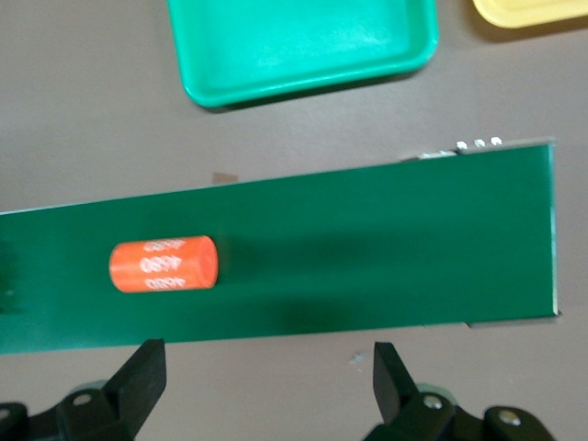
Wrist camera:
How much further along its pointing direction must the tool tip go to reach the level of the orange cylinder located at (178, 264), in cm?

12.7 centimetres

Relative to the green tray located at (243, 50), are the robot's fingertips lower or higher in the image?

lower

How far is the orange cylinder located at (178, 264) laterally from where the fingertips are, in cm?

left: 8.3 centimetres

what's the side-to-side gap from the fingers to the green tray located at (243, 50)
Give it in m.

left: 0.042 metres

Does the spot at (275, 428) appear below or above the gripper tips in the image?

below

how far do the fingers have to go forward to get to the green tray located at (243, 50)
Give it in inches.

9.2 inches

